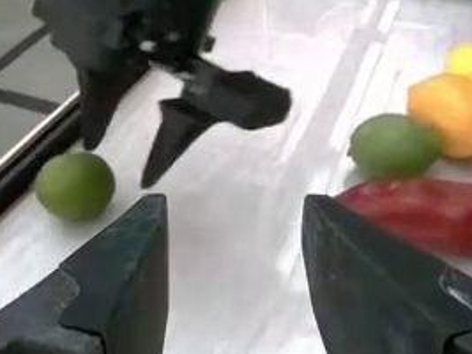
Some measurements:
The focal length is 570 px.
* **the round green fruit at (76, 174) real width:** 5.3 centimetres
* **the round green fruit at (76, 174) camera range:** 38.5 centimetres
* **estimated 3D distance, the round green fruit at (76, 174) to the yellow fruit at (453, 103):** 26.8 centimetres
